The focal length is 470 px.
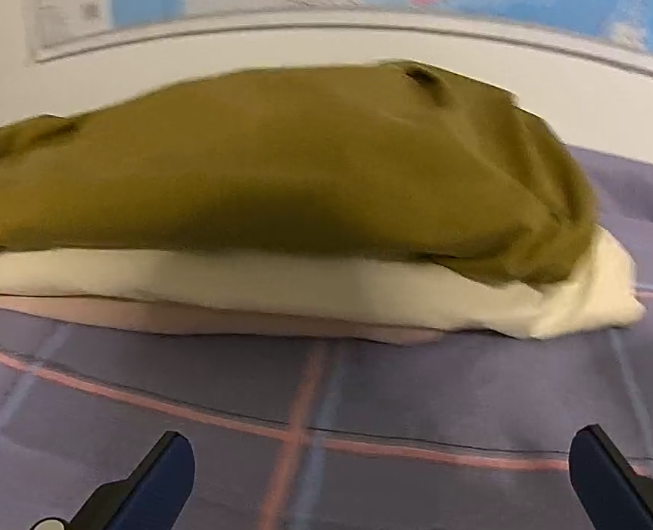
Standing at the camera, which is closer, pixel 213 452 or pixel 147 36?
pixel 213 452

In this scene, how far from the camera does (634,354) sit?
0.21 meters

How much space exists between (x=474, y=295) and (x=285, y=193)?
98 millimetres

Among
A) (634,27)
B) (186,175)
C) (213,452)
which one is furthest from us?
(634,27)

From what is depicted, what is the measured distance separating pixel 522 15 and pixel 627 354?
0.29 metres

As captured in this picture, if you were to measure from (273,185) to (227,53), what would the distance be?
0.30m

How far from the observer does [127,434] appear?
0.18 metres

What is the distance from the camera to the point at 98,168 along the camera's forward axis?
23.4cm

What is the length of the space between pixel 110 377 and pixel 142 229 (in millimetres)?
73

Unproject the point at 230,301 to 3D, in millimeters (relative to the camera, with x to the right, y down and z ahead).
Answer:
(-45, 16, 214)

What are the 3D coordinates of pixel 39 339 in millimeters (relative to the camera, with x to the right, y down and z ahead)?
(-165, 38, 229)

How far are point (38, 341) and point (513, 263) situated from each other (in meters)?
0.25

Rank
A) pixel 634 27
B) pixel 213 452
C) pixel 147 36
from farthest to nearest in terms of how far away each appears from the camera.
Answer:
pixel 147 36
pixel 634 27
pixel 213 452

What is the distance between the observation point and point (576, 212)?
0.21m

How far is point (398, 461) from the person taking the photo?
0.17m

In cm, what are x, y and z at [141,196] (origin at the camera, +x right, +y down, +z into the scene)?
(-8.9, -3.4, 21.2)

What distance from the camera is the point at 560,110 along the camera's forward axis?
1.153ft

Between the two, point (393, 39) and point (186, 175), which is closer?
point (186, 175)

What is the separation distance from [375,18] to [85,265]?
30.9 centimetres

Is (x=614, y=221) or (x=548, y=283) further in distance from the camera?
(x=614, y=221)

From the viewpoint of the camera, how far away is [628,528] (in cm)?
6.3

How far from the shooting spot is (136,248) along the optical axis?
22.2 cm

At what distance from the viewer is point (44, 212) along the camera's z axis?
22.4 centimetres
